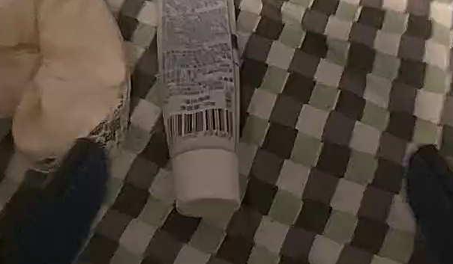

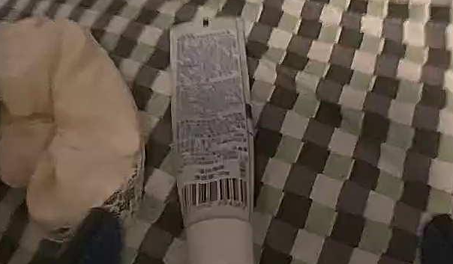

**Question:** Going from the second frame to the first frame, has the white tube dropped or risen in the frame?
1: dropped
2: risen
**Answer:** 2

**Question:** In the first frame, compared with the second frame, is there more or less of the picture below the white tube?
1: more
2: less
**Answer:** 1

